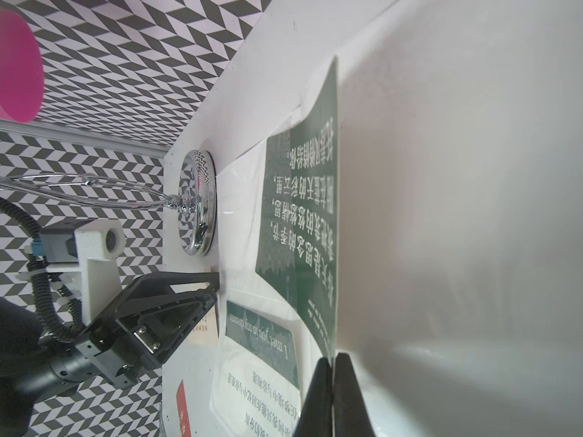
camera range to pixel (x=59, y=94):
51cm
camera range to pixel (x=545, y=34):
7cm
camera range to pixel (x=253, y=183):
22cm
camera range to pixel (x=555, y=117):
6cm
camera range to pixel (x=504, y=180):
7cm
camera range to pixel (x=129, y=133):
67cm
